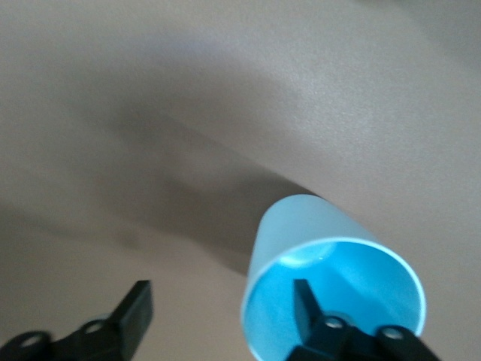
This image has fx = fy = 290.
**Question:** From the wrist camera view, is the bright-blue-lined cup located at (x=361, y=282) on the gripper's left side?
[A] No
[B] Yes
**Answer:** [A]

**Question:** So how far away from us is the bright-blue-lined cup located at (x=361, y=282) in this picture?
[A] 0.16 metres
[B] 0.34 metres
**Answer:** [A]

